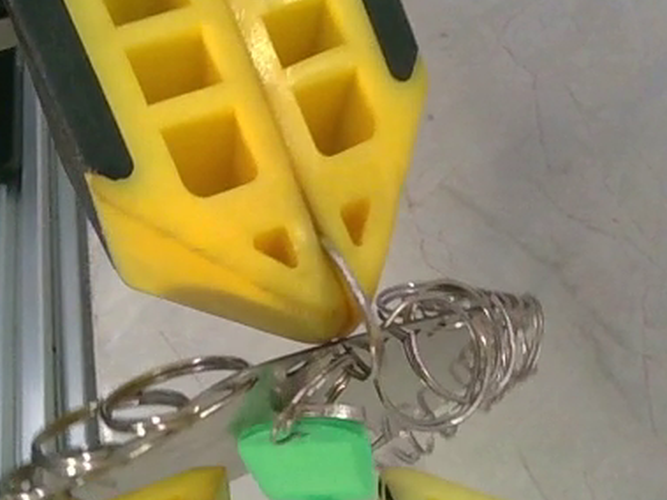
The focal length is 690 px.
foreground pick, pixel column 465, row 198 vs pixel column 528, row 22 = pixel column 465, row 198
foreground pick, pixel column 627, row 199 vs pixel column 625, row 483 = pixel column 625, row 483
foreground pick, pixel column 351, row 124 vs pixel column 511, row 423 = pixel column 351, row 124
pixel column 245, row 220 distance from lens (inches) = 3.5
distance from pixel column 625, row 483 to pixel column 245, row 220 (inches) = 8.6
